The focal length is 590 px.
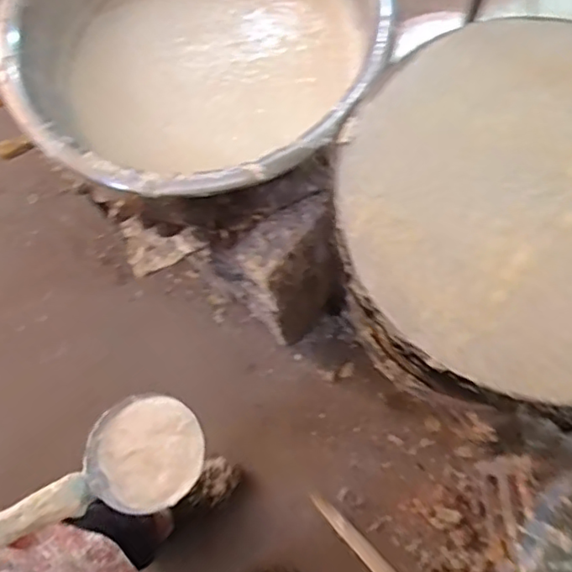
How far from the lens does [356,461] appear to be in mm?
1257

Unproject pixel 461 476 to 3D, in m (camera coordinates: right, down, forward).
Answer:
(0.361, 0.383, 1.234)

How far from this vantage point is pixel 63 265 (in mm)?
1462

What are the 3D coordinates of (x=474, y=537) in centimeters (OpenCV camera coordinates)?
(37.0, 48.3, 118.8)

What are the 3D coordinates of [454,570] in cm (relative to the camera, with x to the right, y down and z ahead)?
(32.6, 53.7, 117.8)

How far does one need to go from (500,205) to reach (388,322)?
0.15 m

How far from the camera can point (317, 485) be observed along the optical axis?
49.64 inches

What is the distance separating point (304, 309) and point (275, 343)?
4.21 inches

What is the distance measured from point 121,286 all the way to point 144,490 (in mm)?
985

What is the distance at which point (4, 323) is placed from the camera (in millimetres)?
1407

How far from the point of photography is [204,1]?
2.806 feet

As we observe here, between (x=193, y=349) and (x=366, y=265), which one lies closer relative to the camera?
(x=366, y=265)

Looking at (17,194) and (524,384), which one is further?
(17,194)

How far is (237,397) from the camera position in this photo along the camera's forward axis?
54.58 inches

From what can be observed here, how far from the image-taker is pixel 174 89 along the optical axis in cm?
82.6

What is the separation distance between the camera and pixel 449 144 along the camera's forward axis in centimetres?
52.7

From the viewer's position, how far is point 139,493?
50.3 cm

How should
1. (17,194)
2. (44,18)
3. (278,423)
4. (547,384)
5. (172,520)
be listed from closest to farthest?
(547,384) < (44,18) < (172,520) < (278,423) < (17,194)

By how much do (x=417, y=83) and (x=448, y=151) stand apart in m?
0.07

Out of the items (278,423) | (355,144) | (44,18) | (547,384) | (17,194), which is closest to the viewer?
(547,384)

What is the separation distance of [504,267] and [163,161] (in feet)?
1.59

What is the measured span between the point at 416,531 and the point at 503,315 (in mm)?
854

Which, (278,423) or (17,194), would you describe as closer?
(278,423)
